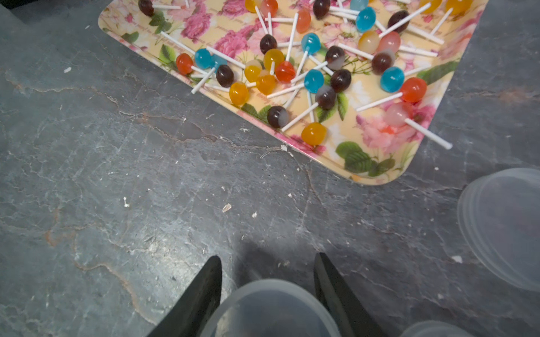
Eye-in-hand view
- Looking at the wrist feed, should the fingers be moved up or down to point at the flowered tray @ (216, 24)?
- Camera frame says up.
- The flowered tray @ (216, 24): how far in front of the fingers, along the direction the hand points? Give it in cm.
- 15.5cm ahead.
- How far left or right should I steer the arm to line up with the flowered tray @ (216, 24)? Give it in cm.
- Something like 4.9cm to the left.
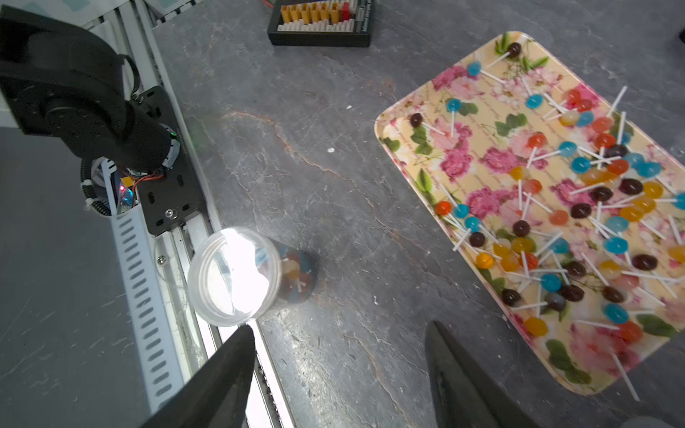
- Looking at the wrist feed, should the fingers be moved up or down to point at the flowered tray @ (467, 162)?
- Camera frame says up.
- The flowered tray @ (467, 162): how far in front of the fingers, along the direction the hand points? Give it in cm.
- 19.3cm ahead.
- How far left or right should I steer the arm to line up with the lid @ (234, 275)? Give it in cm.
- Something like 6.5cm to the left.
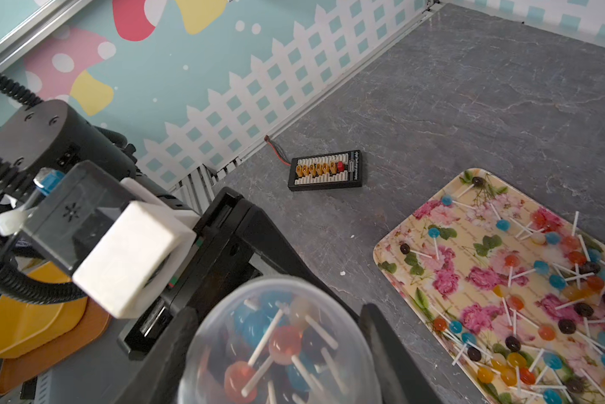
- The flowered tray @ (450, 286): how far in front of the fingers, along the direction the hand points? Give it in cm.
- 22.1cm ahead.
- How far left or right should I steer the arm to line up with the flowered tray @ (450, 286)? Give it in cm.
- Something like 24.0cm to the right.
